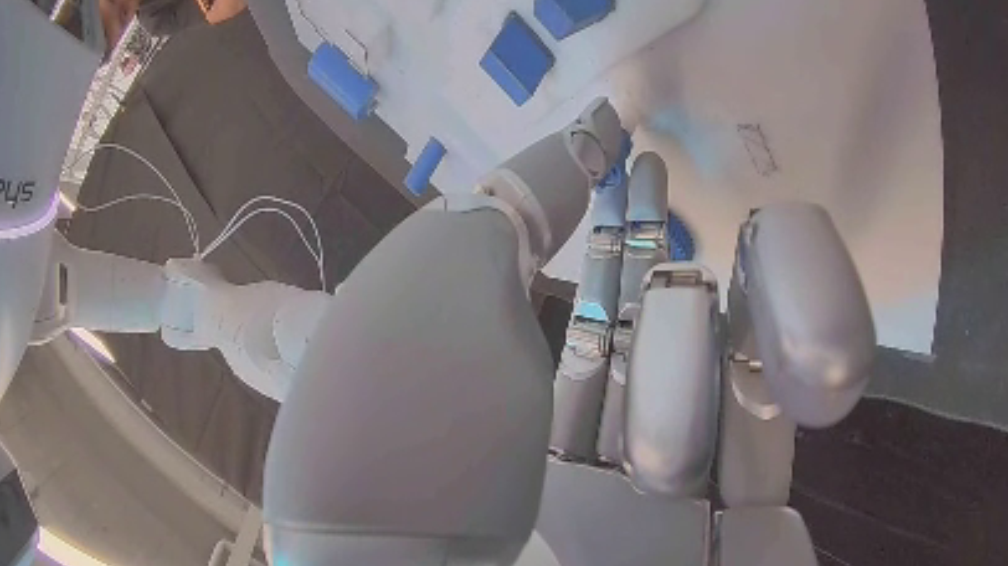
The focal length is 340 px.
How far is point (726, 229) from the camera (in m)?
0.14
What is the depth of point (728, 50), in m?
0.08
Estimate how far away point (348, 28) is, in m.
0.17
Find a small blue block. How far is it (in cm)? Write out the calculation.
Position in the image: (515, 58)
Edge pixels: (495, 38), (540, 83)
Apparent size = sqrt((540 - 495)**2 + (83 - 38)**2) = 64 px
Real size ~ 2.2 cm
Distance from the camera = focal length * real size / apparent size = 340 * 2.2 / 64 = 11.7 cm
